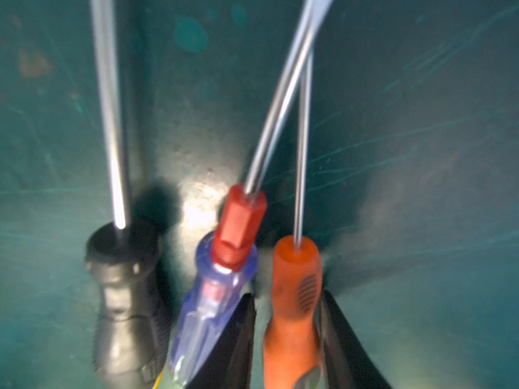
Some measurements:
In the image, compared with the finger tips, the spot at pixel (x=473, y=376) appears lower.
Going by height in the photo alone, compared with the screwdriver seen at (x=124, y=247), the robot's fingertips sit lower.
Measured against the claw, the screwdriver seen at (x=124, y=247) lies left.
